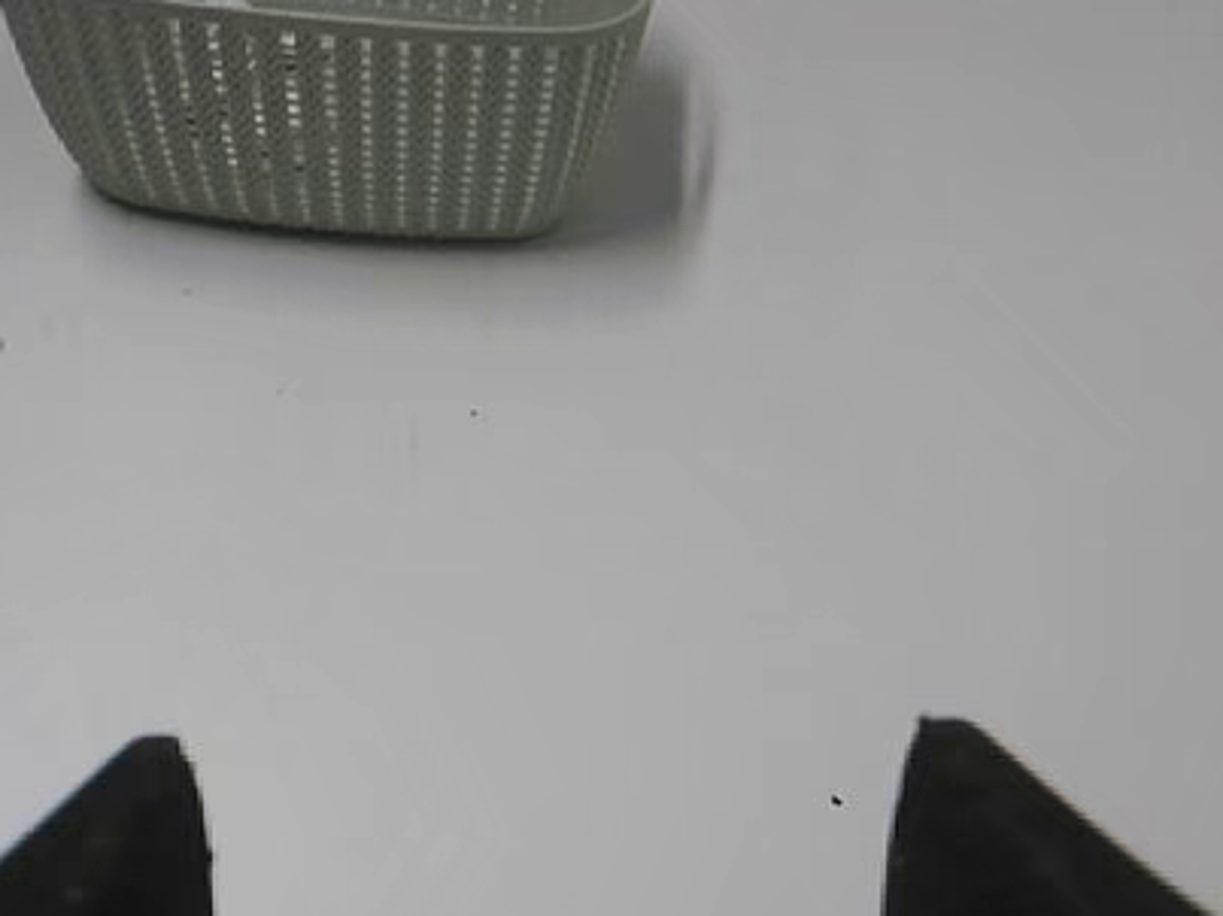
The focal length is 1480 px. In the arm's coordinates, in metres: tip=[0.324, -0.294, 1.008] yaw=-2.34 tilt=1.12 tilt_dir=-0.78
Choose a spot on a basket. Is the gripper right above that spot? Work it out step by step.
Basket: at (329, 47)
Spot straight below the gripper: below the image
Error right in the image ≈ -0.055 m
Error up in the image ≈ 0.330 m
Image right, in the arm's axes = (cos(yaw), sin(yaw)) = (cos(-2.34), sin(-2.34)) = (-0.696, -0.718)
Image up, in the arm's axes = (-sin(yaw), cos(yaw)) = (0.718, -0.696)
Move = error right · image right + error up · image up = -0.055 · (-0.696, -0.718) + 0.330 · (0.718, -0.696) = (0.275, -0.190) m
Goal = tip + move = (0.324, -0.294) + (0.275, -0.190) = (0.599, -0.484) m
Length of the move = √(0.275² + (-0.190)²) = 0.334 m
Lined up (within 0.02 m)? 0.334 ≥ 0.02, so no
